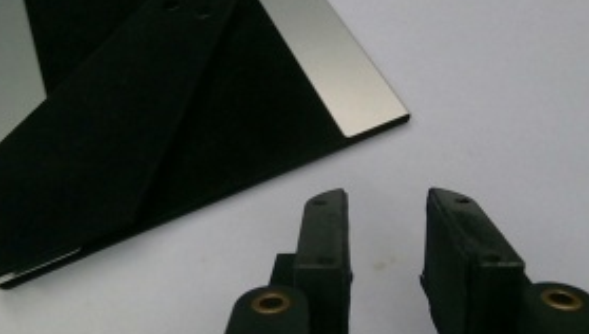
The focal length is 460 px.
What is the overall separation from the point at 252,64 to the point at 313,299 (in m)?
0.150

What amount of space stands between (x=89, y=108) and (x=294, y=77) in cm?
8.4

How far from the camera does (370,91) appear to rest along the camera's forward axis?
0.643ft

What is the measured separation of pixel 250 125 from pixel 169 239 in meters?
0.054

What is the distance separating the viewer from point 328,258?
0.076 metres

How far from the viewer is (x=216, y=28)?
218mm

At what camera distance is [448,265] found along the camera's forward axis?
0.269ft

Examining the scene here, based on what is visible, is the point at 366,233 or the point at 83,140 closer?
the point at 366,233

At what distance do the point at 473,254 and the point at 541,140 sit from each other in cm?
12.9

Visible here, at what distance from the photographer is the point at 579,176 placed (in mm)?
167

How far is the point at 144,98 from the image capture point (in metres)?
0.197

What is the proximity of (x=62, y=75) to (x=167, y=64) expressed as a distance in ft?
0.153

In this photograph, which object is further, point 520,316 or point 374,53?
point 374,53

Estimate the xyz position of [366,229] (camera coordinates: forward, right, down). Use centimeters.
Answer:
(16.4, 2.6, 2.3)

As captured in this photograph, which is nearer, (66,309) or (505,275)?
(505,275)

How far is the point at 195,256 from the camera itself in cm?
16.4

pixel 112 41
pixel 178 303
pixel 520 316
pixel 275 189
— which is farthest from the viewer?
pixel 112 41

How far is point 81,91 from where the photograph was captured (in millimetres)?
203

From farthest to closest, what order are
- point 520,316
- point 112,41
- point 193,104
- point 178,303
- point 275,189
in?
point 112,41, point 193,104, point 275,189, point 178,303, point 520,316

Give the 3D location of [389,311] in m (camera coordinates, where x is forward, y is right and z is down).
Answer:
(0.147, 0.031, 0.048)

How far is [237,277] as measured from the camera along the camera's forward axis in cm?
15.8

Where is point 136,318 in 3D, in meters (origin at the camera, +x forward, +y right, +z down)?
(0.154, -0.051, 0.050)

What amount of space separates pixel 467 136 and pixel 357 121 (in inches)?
1.78
